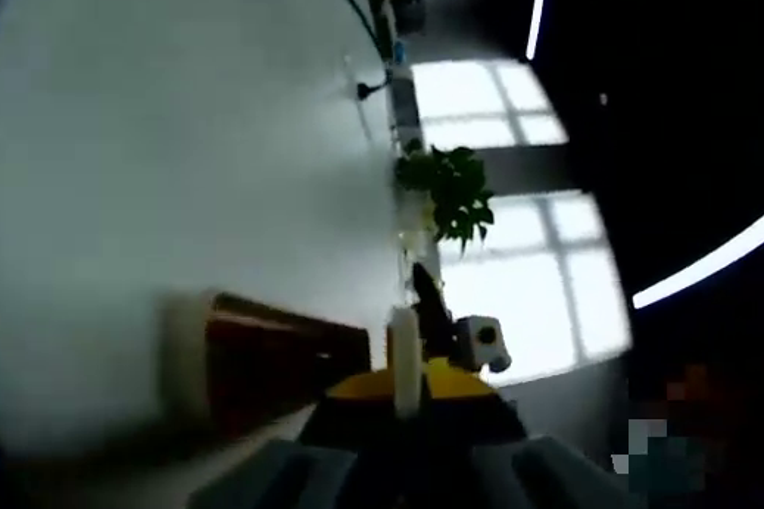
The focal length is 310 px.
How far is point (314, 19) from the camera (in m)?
0.32
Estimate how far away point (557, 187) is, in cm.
288.4
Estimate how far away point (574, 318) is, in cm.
237.1
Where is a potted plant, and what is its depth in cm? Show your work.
Pixel: (449, 175)
Opposite edges: (430, 202), (484, 166)
Apparent span = √((484 - 430)² + (202 - 166)²) = 65 px
Actual span ≈ 21.7 cm
Distance = focal length × actual span / apparent span = 310 × 21.7 / 65 = 103.5 cm
